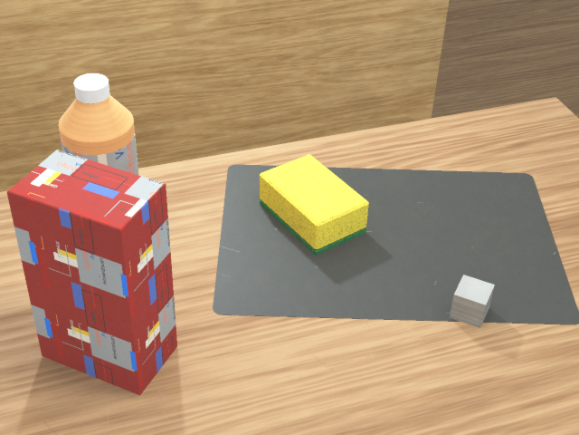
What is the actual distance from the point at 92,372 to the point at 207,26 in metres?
0.612

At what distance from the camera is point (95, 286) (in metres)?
0.632

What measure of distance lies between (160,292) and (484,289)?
0.903 feet

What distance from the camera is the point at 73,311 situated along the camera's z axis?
661 millimetres

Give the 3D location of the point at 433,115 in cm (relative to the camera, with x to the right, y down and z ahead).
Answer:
(40.2, -28.3, 248.0)

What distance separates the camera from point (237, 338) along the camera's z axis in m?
0.740

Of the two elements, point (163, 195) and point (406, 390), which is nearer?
point (163, 195)

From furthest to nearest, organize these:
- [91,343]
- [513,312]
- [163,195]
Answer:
[513,312]
[91,343]
[163,195]

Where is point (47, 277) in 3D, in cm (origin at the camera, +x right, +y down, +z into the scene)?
(-17.7, 4.4, 65.1)

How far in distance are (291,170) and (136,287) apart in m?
0.273

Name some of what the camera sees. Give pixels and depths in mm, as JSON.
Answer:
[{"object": "cube", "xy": [471, 301], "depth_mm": 744}]

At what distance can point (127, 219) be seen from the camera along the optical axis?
23.31 inches

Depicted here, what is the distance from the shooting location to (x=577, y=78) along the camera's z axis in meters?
2.664

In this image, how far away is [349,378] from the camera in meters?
0.710

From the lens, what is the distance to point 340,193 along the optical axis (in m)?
0.835

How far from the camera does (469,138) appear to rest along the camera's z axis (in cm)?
98.3

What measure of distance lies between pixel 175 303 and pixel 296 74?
23.08 inches

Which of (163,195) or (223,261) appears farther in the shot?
(223,261)
